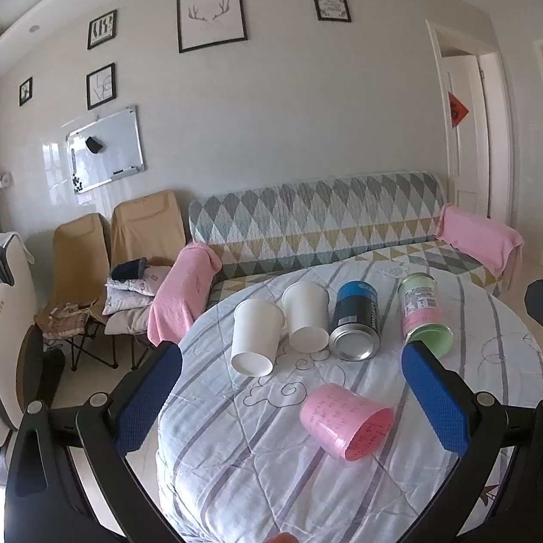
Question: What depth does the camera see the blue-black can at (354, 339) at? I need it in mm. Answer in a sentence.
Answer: The distance from the camera to the blue-black can at (354, 339) is 300 millimetres.

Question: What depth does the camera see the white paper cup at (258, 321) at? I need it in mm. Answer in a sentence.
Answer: The distance from the camera to the white paper cup at (258, 321) is 328 millimetres.

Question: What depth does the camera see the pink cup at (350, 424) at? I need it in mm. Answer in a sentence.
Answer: The distance from the camera to the pink cup at (350, 424) is 179 millimetres.

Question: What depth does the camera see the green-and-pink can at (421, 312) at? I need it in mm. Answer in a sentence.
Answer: The distance from the camera to the green-and-pink can at (421, 312) is 289 millimetres.

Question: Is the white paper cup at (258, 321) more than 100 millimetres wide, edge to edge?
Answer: No.

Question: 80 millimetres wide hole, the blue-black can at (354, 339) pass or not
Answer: Yes.

